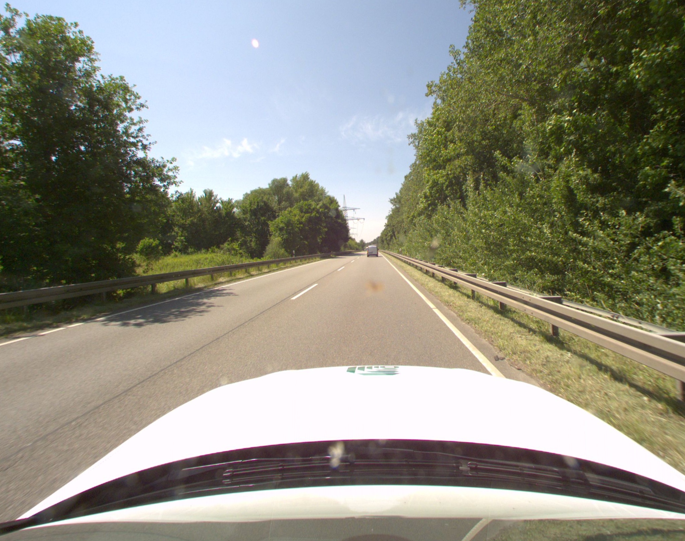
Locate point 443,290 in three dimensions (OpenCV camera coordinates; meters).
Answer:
(3.25, 0.62, 10.07)

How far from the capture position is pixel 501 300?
18.7 feet

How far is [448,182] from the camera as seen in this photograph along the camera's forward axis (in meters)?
17.7

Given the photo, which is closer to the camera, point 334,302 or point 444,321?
point 444,321

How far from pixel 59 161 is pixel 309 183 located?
5562 cm

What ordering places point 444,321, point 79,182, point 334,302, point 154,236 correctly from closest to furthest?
1. point 444,321
2. point 334,302
3. point 79,182
4. point 154,236

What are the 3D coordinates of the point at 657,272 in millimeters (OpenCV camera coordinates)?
(7303, 54, 6883)

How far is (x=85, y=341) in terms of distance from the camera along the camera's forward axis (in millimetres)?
6019

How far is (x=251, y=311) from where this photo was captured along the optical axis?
8.17 m

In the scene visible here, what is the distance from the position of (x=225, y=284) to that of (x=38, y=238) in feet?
21.2

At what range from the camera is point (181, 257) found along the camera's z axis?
168 ft

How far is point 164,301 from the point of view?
10.2 m

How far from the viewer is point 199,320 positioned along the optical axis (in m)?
7.42

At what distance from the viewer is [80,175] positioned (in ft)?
32.0

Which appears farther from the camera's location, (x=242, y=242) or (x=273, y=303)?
(x=242, y=242)

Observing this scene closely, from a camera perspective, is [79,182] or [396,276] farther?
[396,276]

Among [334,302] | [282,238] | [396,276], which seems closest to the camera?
[334,302]

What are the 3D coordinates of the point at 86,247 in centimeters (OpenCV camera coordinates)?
(-763, -71, 1031)

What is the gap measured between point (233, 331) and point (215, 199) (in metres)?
58.3

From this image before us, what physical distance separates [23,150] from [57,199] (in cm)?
186

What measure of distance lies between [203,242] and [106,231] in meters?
48.0

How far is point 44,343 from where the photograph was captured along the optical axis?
233 inches

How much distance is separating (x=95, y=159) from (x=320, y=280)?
9.20m
